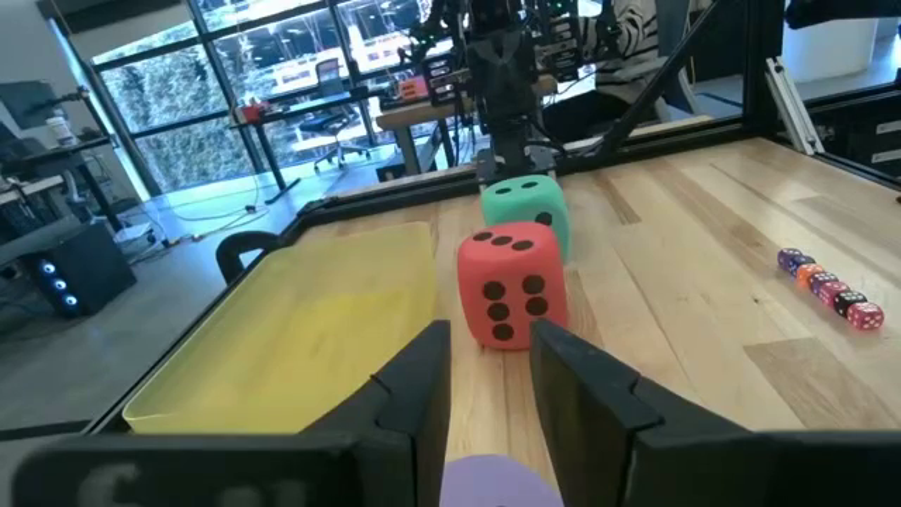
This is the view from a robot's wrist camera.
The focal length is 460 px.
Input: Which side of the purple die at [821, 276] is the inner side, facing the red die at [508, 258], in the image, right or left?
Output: Left.
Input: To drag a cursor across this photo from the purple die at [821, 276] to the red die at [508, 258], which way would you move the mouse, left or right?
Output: Left.
